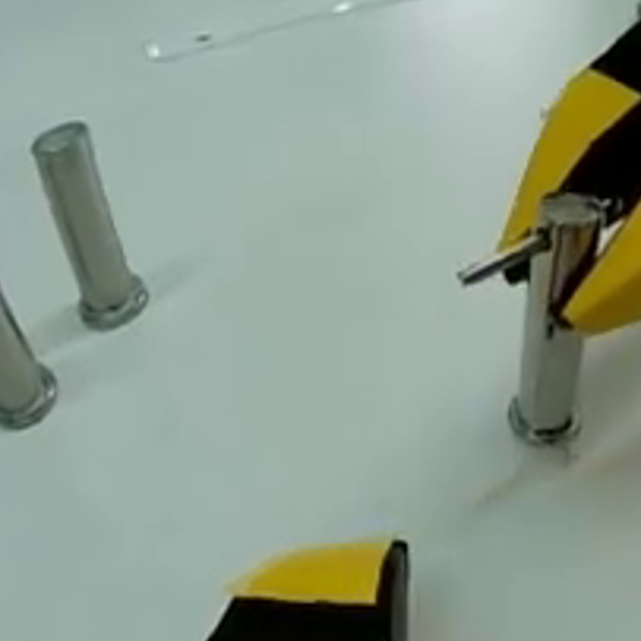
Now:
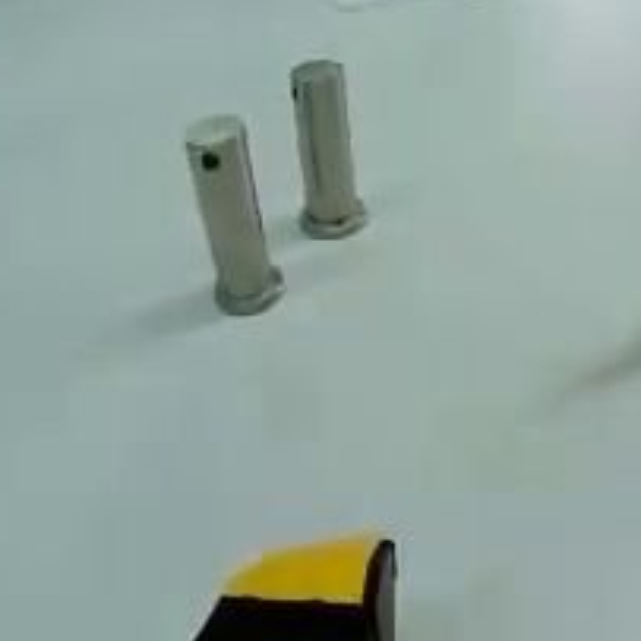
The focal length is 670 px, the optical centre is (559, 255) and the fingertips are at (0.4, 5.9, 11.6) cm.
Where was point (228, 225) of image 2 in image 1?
out of view
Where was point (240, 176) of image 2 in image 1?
out of view
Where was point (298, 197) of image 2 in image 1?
[71, 283]
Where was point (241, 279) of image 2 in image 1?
[8, 388]
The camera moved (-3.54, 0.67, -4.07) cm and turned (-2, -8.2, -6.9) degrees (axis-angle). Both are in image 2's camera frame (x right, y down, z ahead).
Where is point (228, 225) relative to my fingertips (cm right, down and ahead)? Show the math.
Match in image 1: out of view, so can't triangulate
Depth ≈ 19.1 cm
Right of the camera ≈ -10.3 cm
Down from the camera ≈ -0.9 cm
From the fingertips = (right, down, depth) − fingertips = (-10.3, -0.9, 19.1) − (0.4, 5.9, 11.6) = (-10.7, -6.8, 7.5) cm
Between the fingers? no
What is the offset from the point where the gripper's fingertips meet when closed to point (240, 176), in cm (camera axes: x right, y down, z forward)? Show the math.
Match in image 1: out of view, so can't triangulate
Depth ≈ 18.5 cm
Right of the camera ≈ -9.6 cm
Down from the camera ≈ -2.4 cm
From the fingertips = (right, down, depth) − fingertips = (-9.6, -2.4, 18.5) − (0.4, 5.9, 11.6) = (-10.0, -8.3, 6.9) cm
Between the fingers? no
